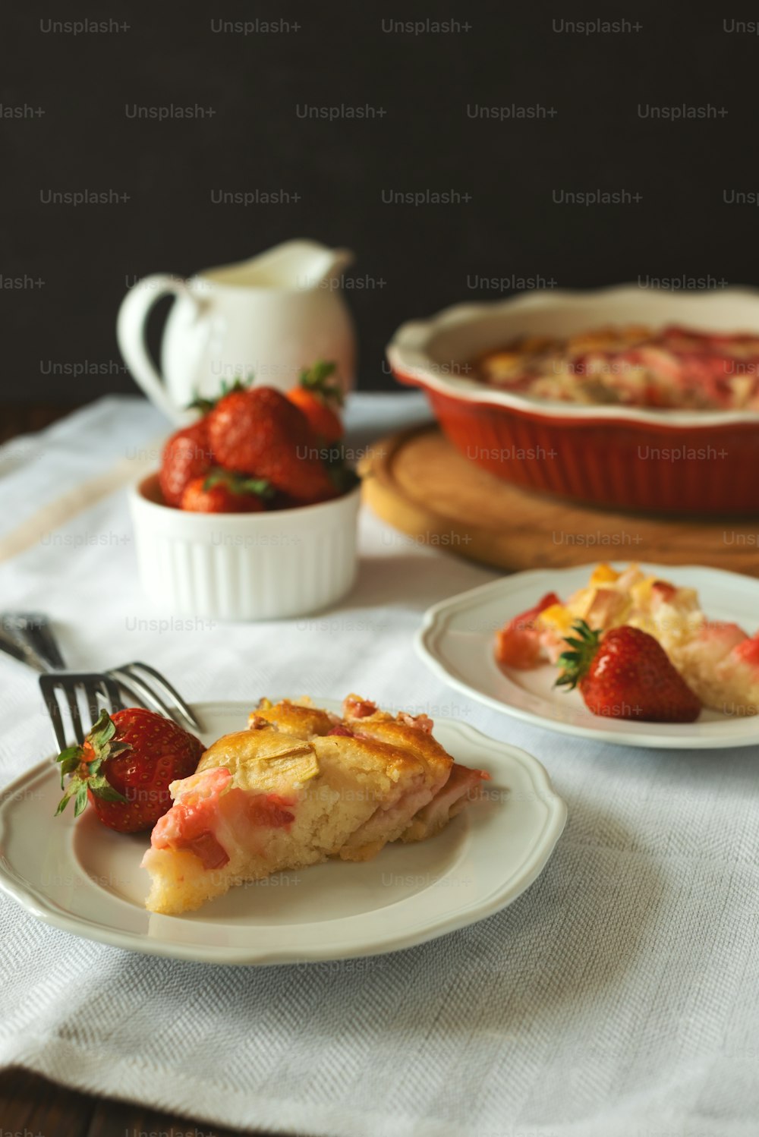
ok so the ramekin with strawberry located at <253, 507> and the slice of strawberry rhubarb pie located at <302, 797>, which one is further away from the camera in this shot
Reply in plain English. Ranking the ramekin with strawberry located at <253, 507> and the slice of strawberry rhubarb pie located at <302, 797> by depth, the farther comes out as the ramekin with strawberry.
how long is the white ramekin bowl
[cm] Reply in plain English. Along its longest axis, the white ramekin bowl measures 8.7cm.
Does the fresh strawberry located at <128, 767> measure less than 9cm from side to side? yes
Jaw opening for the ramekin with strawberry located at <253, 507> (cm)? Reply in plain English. Side to side, the width of the ramekin with strawberry located at <253, 507> is about 8.9cm.
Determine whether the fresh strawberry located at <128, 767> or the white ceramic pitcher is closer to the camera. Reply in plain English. Looking at the fresh strawberry located at <128, 767> and the white ceramic pitcher, the camera sits closer to the fresh strawberry.
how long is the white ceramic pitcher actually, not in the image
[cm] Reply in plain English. The real-world length of the white ceramic pitcher comes to approximately 11.3cm.
